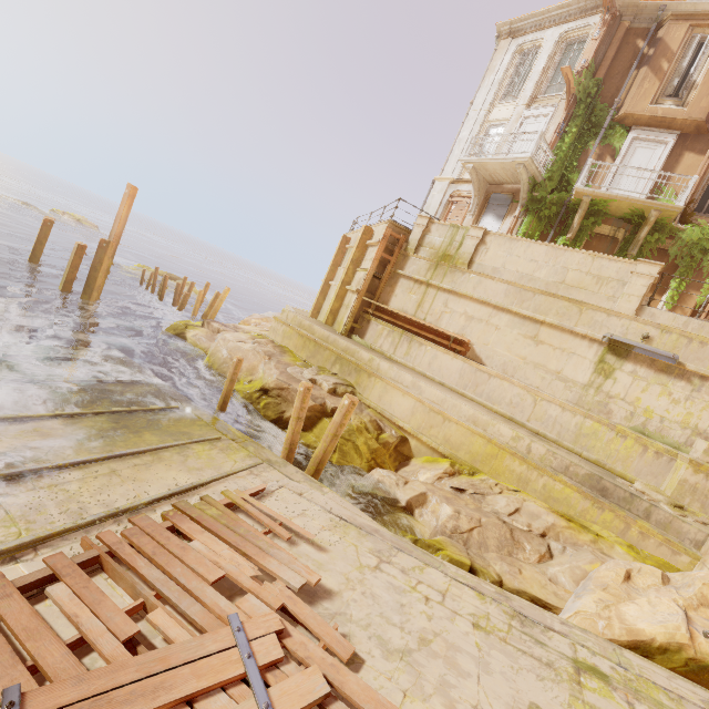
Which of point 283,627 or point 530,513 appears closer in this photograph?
point 283,627

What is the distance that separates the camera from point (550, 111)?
1648cm

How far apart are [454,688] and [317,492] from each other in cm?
408

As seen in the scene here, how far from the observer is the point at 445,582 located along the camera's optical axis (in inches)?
221

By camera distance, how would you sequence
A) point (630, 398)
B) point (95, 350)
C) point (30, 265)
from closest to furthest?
point (630, 398) → point (95, 350) → point (30, 265)

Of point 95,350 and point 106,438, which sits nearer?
point 106,438

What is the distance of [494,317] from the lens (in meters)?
12.1

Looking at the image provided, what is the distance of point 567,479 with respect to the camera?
8.50m

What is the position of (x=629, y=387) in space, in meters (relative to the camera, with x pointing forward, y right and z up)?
(9.71, 7.54, -0.90)

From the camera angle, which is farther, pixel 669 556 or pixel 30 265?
pixel 30 265

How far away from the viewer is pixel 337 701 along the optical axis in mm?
3174

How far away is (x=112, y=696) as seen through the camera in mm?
2713

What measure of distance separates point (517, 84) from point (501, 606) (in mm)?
22571

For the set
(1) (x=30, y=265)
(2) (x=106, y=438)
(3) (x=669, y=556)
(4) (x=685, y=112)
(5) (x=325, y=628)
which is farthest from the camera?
(1) (x=30, y=265)

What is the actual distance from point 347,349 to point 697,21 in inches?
737

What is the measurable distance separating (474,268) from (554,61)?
13.0 metres

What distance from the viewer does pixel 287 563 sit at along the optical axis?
4.78m

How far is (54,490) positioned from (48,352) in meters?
6.19

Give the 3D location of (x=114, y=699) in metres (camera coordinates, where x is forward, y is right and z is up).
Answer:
(2.70, -1.82, -2.62)

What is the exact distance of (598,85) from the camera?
15.4 meters

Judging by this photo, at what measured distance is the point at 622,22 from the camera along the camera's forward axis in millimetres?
15156

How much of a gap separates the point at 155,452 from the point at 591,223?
17.7 meters

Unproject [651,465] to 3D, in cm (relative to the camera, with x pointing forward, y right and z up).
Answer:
(905, 760, -284)
